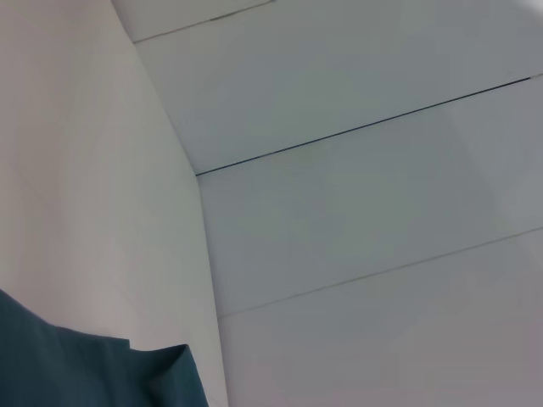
Q1. Would the surface at column 519, row 146 be more than 0.5 meters from the camera in this shot? Return JSON.
A1. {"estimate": true}

Q2. dist the surface at column 322, row 330 to the surface at column 519, row 146 in m? Return JSON.
A2. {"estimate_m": 0.60}

Q3. Is the surface at column 15, row 41 at a shallower depth than the surface at column 159, row 316? Return JSON.
A3. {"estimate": true}

Q4. Tell me how far into the scene the surface at column 327, row 48 sits, measured from the camera. Report lengths in m. Return JSON.
A4. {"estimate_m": 1.04}

Q5. Could you estimate how far the surface at column 275, row 276 is from the camera in m? Return JSON.
A5. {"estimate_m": 1.05}

